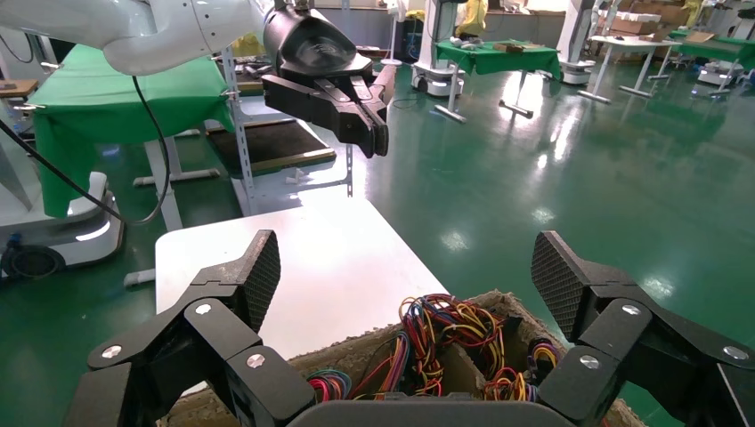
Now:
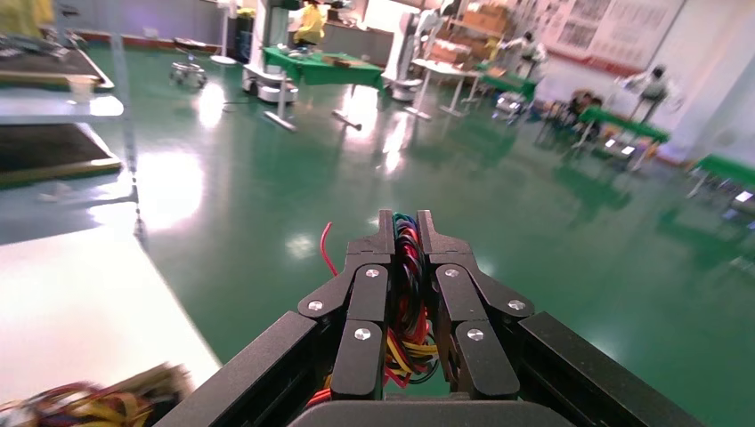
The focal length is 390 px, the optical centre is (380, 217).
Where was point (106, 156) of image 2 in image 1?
[324, 146]
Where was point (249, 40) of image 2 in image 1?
[416, 40]
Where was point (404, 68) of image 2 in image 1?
[577, 47]
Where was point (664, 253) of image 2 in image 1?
out of view
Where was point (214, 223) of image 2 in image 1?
[402, 208]
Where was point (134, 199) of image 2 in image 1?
[348, 182]
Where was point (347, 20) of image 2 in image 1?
[509, 7]
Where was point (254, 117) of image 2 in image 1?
[422, 112]
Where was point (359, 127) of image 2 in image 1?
[530, 115]
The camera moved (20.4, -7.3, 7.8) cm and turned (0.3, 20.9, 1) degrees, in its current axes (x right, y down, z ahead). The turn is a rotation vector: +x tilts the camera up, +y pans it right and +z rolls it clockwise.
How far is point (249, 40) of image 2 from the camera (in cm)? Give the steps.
In image 1: (416, 40)
Lens distortion: small
Without the rotation = (416, 40) rotated by (-0.3, -20.9, -1) degrees = (268, 37)
Parallax in x = 268 - 249 = 19 px
Pixels from centre = 268 - 380 = -112 px
Depth = (focal length * move right - pixels from centre * move ahead) / parallax = (390 * 20.4 - (-112) * 7.8) / 19 = (7956 - (-873.6)) / 19 = 8829.6 / 19 = 464.7 cm
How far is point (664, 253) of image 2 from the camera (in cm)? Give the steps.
In image 1: out of view, so can't triangulate
Depth ≈ 299.4 cm
